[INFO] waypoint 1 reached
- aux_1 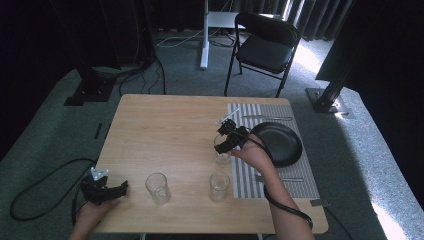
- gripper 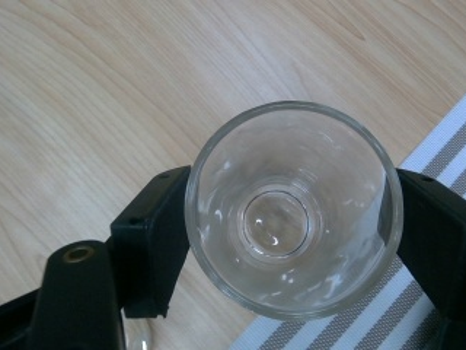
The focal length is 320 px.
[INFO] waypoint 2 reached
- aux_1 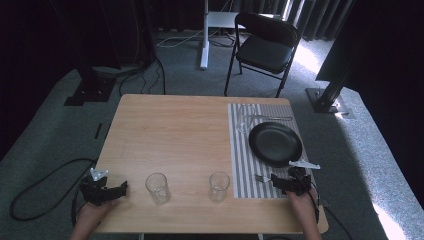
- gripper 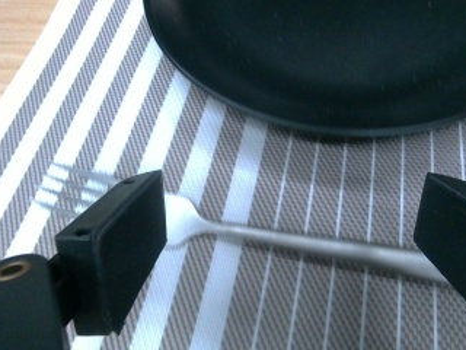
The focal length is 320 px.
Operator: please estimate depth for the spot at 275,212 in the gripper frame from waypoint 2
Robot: Looks like 5.3 inches.
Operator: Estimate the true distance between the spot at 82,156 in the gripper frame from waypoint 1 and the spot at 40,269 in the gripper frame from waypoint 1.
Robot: Close to 3.1 inches.
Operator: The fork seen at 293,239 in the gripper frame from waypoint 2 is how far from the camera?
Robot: 4.9 inches or so.
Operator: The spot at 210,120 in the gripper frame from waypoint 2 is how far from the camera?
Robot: Around 6.3 inches.
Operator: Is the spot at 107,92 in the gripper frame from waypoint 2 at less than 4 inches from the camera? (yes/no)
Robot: No
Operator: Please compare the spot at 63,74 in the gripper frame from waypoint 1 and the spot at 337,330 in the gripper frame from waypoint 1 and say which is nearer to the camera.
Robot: Looks like the spot at 337,330 in the gripper frame from waypoint 1.
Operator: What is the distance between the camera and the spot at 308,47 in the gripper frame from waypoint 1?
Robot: Looks like 9.6 inches.
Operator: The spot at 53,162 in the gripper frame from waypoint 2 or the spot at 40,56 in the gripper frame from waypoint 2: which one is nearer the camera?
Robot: The spot at 53,162 in the gripper frame from waypoint 2, I think.
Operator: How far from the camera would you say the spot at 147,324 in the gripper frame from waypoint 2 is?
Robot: 4.9 inches or so.
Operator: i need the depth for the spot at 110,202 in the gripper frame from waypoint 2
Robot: Depth: 3.1 inches.
